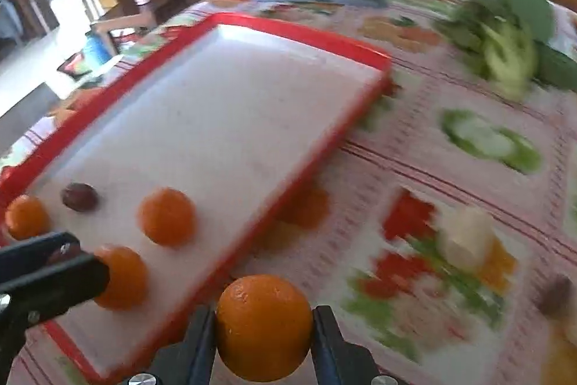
In camera depth, does carrying the tray seen at (233, 113) to the orange seen at (262, 315) take it farther from the lens or closer to the lens? closer
Is the tray seen at (233, 113) a place that the small citrus fruit seen at (127, 288) reaches by moving closer to the camera or farther from the camera? farther
Looking at the picture, would you say the orange seen at (262, 315) is left or right of the small citrus fruit seen at (127, 288)? right
Getting the small citrus fruit seen at (127, 288) to the tray seen at (233, 113) means moving it which way on screen, right or left? right
Vertically in the frame, which direction is the tray seen at (233, 113) from the orange seen at (262, 315): down or up? up
